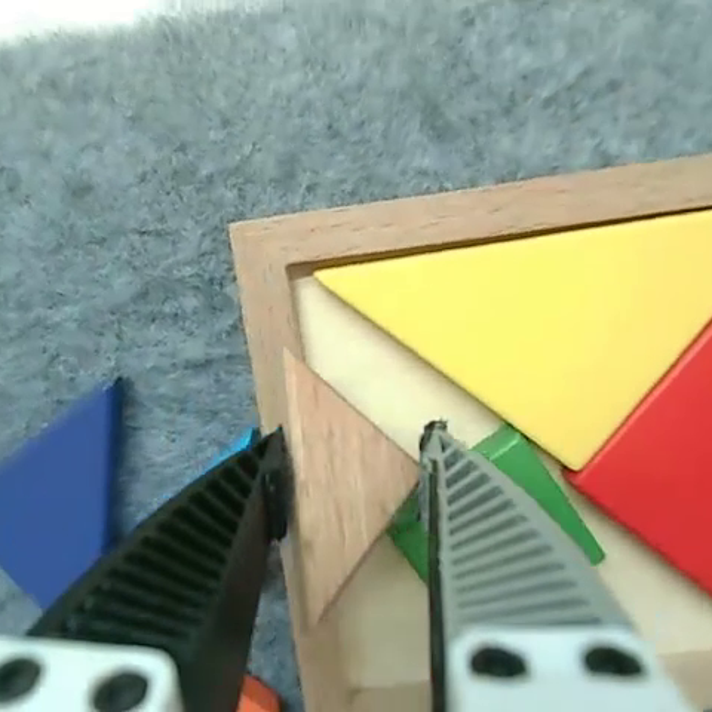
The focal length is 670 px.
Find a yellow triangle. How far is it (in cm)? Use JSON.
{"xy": [559, 319], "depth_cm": 13.4}
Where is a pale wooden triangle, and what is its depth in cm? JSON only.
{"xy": [338, 521], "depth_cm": 12.4}
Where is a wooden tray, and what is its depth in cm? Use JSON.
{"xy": [263, 297], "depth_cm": 13.6}
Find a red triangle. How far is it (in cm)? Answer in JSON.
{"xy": [711, 445], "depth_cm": 13.9}
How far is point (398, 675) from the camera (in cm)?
15.9
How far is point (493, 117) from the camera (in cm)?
13.6
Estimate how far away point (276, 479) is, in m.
0.119
